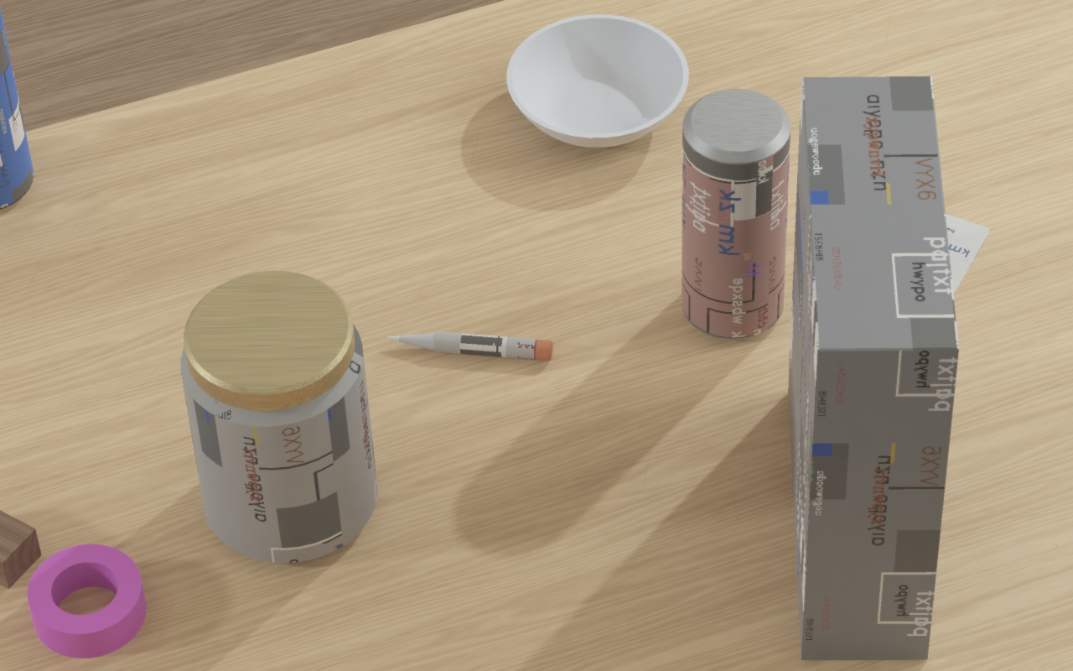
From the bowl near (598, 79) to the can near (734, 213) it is 0.2 meters.
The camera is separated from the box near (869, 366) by 1.3 meters.
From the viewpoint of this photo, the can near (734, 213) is 1.5 meters away.
